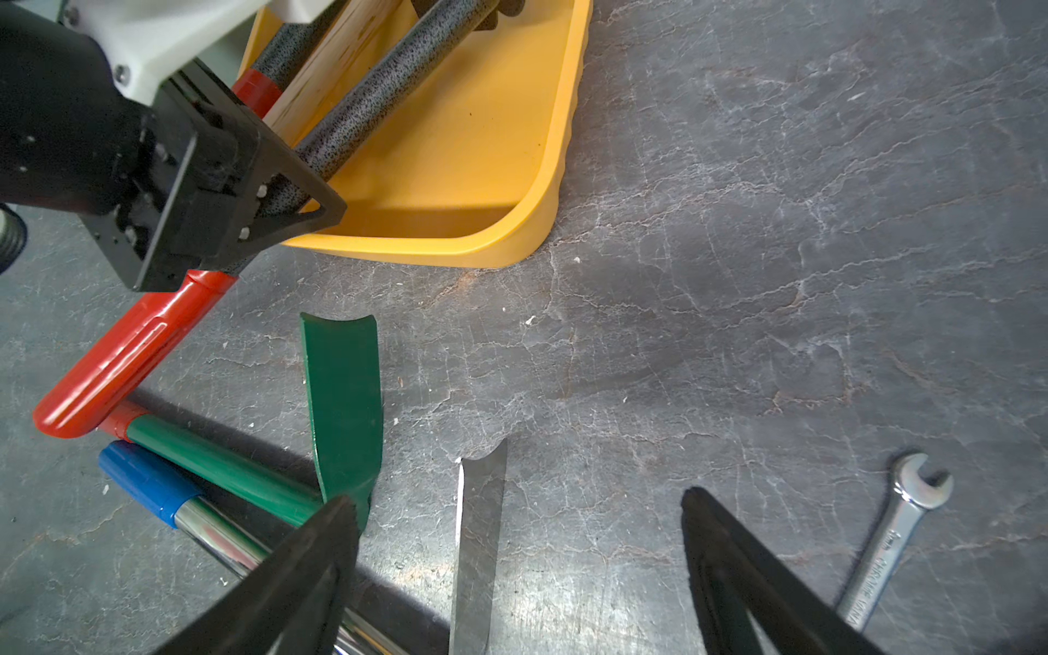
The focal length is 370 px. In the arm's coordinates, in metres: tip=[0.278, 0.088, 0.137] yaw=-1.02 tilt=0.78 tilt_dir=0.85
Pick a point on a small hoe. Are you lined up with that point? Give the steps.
Small hoe: pixel (374, 84)
Spot straight below the gripper: (579, 472)
Gap right in the picture ≈ -0.097 m
Gap up in the picture ≈ 0.198 m
Picture right, in the arm's axes = (cos(yaw), sin(yaw)) = (cos(-1.02), sin(-1.02)) = (0.523, -0.852)
Picture up, in the arm's axes = (-sin(yaw), cos(yaw)) = (0.852, 0.523)
Move = gap right × picture right + gap up × picture up = -0.097 × (0.523, -0.852) + 0.198 × (0.852, 0.523) = (0.118, 0.186) m
New position = tip + move = (0.278, 0.088) + (0.118, 0.186) = (0.396, 0.274) m
Length of the move = √(0.118² + 0.186²) = 0.220 m
Lined up (within 0.02 m)? 0.220 ≥ 0.02, so no
